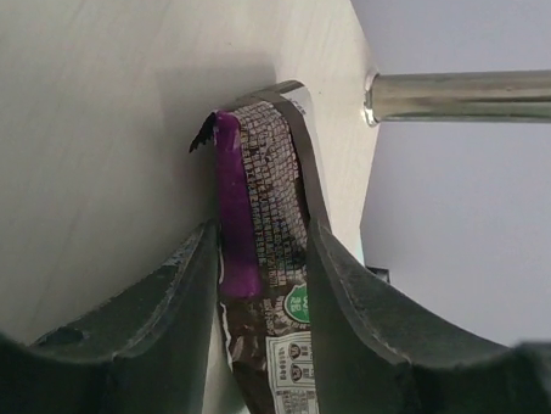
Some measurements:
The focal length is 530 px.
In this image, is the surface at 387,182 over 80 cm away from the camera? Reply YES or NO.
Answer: NO.
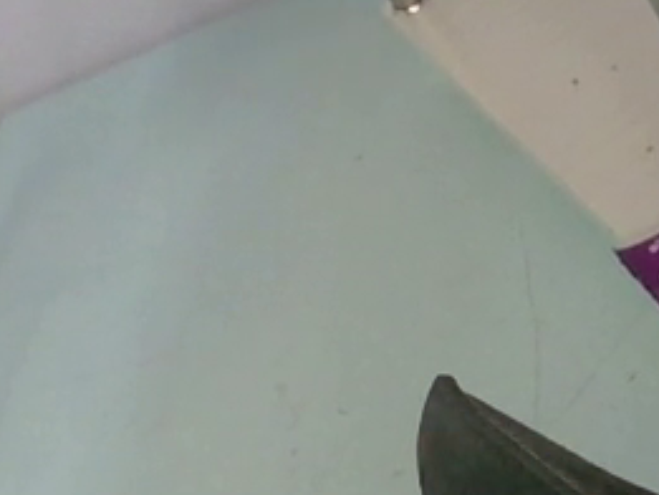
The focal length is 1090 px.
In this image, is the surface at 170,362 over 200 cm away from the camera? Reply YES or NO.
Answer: NO.
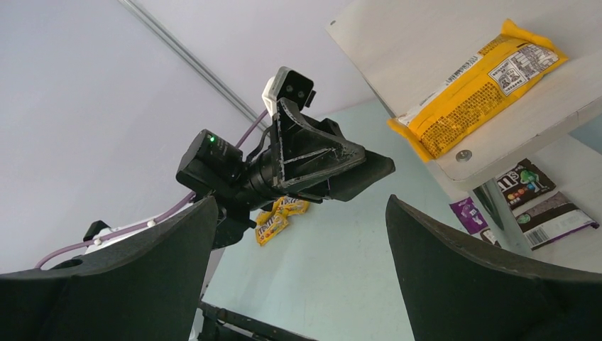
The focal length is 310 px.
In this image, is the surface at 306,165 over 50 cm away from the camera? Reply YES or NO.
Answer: NO.
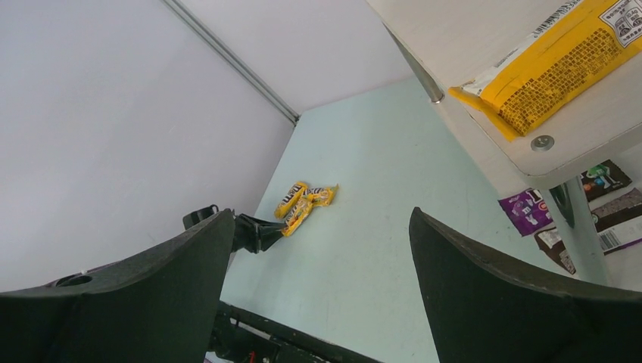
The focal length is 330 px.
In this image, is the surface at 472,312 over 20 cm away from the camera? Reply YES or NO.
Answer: NO.
